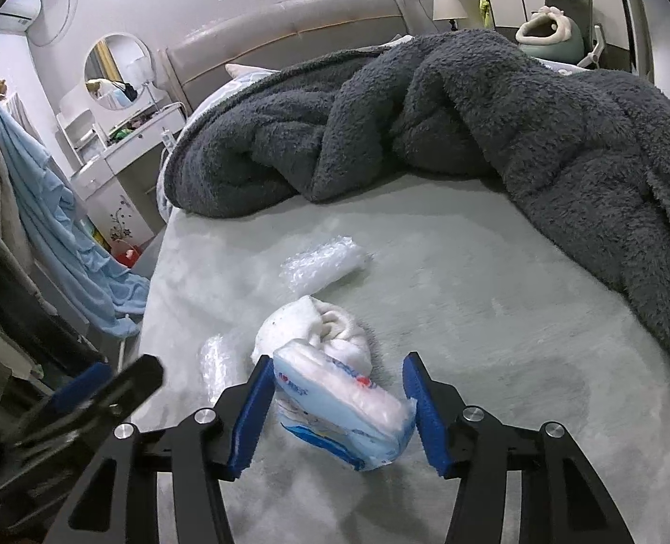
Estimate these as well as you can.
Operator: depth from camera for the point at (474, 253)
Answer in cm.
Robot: Approximately 21.6 centimetres
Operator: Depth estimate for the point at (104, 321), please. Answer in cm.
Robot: Approximately 87.9 centimetres
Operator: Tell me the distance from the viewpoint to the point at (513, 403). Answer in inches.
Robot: Approximately 5.0 inches
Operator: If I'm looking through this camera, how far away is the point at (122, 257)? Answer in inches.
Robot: Approximately 51.6 inches
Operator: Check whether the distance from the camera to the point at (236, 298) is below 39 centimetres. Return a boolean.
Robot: True
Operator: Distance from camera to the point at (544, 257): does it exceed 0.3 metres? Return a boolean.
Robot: False
